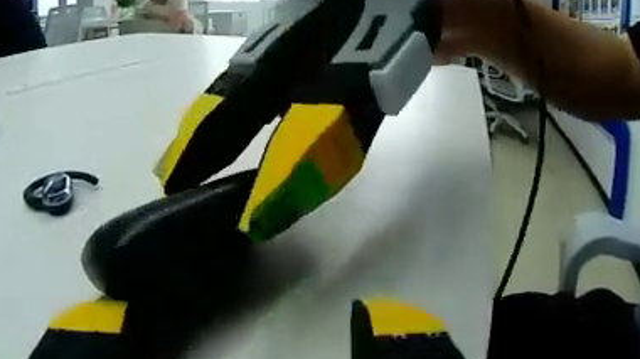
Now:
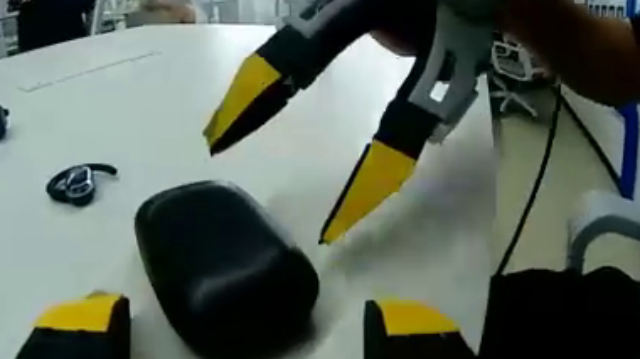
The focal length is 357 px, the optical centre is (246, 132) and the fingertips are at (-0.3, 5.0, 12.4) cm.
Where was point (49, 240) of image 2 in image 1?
[25, 247]
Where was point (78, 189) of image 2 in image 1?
[55, 198]
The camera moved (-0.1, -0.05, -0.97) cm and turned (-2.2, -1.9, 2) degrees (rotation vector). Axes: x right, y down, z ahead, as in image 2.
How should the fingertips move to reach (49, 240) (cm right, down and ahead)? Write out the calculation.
Match in image 1: (25, 247)
Lens distortion: too large to triangulate
Estimated depth ≈ 16.1 cm
Right of the camera ≈ -10.3 cm
Down from the camera ≈ 5.7 cm
Offset = (right, down, depth) − fingertips = (-10.3, 5.7, 16.1) − (-0.3, 5.0, 12.4) = (-10.0, 0.7, 3.7) cm
Between the fingers? no
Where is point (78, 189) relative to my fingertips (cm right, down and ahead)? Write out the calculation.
Match in image 1: (55, 198)
Lens distortion: too large to triangulate
Estimated depth ≈ 19.5 cm
Right of the camera ≈ -10.0 cm
Down from the camera ≈ 3.4 cm
Offset = (right, down, depth) − fingertips = (-10.0, 3.4, 19.5) − (-0.3, 5.0, 12.4) = (-9.7, -1.6, 7.1) cm
Between the fingers? no
